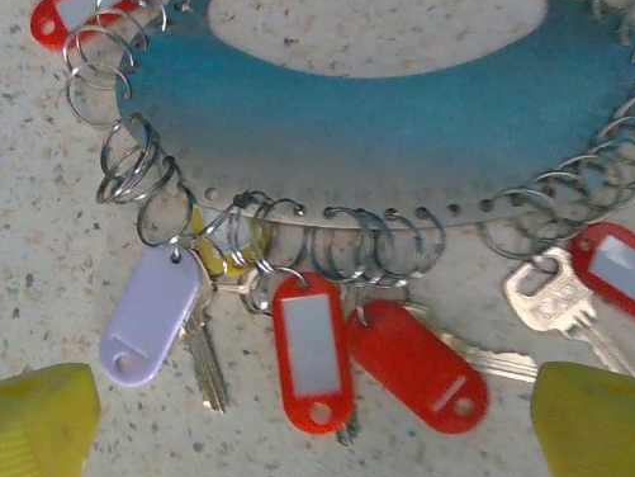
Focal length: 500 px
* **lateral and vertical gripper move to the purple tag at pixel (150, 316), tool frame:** Left 5.2 cm; down 3.2 cm
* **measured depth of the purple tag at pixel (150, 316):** 16.1 cm
